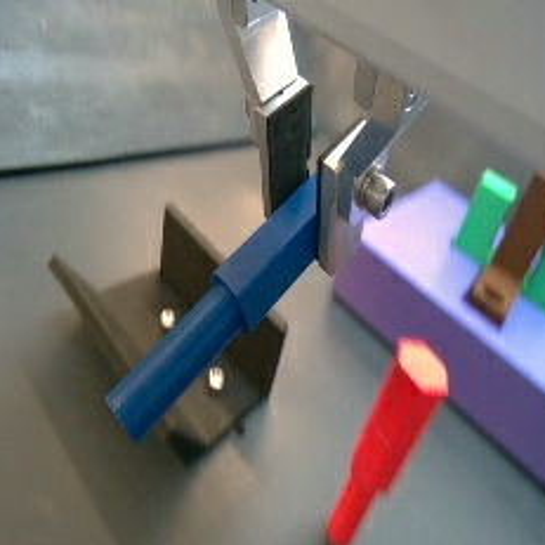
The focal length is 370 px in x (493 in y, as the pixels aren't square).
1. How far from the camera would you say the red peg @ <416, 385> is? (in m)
0.141 m
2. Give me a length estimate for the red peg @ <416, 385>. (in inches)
3.6 in
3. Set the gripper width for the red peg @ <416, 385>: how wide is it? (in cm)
2.2 cm
